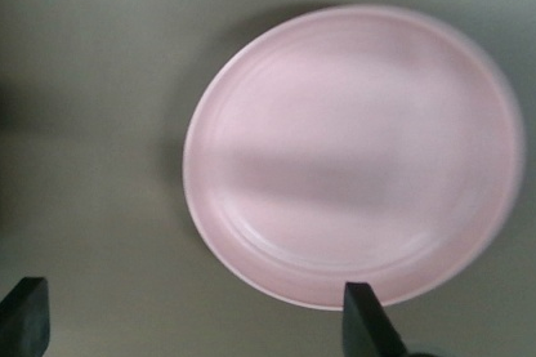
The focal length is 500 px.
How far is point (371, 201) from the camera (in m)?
0.327
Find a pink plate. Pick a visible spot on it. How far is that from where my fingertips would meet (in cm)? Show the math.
Where the fingertips would meet: pixel (196, 309), depth ≈ 16.4 cm
Pink plate: pixel (354, 150), depth ≈ 31.5 cm
Ahead = object depth - fingertip depth = 31.5 - 16.4 = 15.1 cm
Right of the fingertips ≈ 9.0 cm
Down from the fingertips ≈ -4.3 cm
Total distance = √(ahead² + right² + down²) = √(15.1² + 9.0² + (-4.3)²) = 18.1 cm
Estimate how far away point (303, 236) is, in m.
0.337
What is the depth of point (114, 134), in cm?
32.2
